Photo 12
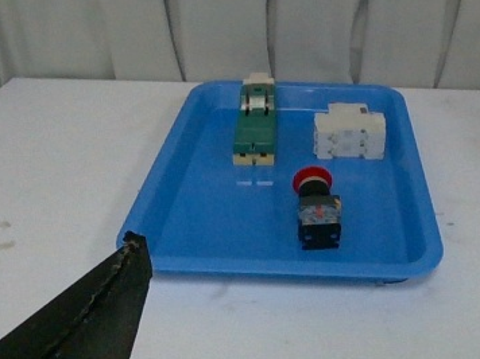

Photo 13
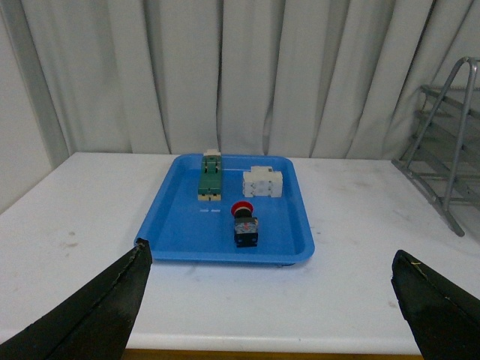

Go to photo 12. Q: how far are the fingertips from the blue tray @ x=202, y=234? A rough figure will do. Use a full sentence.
The distance from the fingertips to the blue tray @ x=202, y=234 is 40 cm.
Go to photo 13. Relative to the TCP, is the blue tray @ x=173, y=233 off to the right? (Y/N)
N
